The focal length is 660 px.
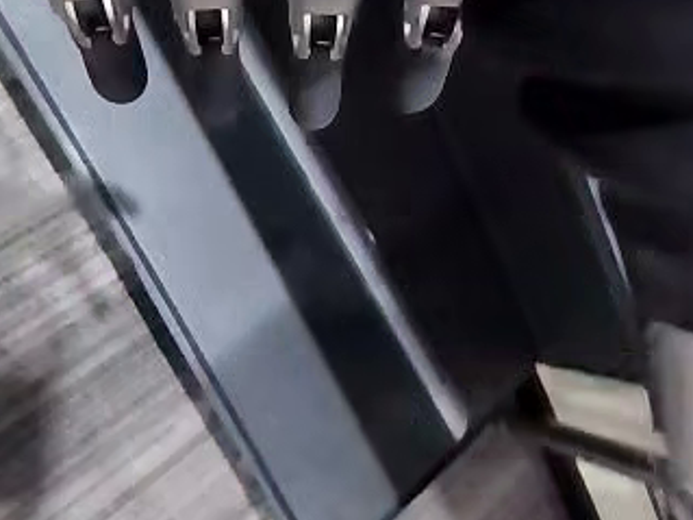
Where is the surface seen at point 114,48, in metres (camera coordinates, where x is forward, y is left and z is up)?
(0.135, 0.048, 0.044)

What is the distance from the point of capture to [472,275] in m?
0.666

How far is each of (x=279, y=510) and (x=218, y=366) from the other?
13.9cm

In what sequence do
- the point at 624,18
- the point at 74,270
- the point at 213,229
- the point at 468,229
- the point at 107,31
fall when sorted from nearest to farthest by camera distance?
the point at 624,18
the point at 107,31
the point at 213,229
the point at 74,270
the point at 468,229

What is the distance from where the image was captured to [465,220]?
66.4cm

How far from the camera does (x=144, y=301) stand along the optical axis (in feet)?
2.122

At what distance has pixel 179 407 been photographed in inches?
26.13

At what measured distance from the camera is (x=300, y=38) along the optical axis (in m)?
0.141

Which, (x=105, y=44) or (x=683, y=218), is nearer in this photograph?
(x=683, y=218)

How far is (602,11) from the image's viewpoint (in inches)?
2.60

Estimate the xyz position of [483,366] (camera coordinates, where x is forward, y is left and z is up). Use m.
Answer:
(0.673, -0.135, -0.106)

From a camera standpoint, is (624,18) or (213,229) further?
(213,229)

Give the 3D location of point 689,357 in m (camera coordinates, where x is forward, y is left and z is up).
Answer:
(0.094, -0.046, -0.013)

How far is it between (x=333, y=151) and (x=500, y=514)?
0.552 meters

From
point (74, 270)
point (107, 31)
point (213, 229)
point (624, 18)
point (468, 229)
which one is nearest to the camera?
point (624, 18)

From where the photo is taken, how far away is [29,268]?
594mm

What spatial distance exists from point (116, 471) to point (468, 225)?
42.3 cm

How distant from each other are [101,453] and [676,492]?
1.986ft

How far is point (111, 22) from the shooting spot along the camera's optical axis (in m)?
0.129

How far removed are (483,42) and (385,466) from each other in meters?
0.575

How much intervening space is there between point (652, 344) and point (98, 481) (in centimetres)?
62.9

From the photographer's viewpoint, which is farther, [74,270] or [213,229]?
[74,270]

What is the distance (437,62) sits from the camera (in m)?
0.141
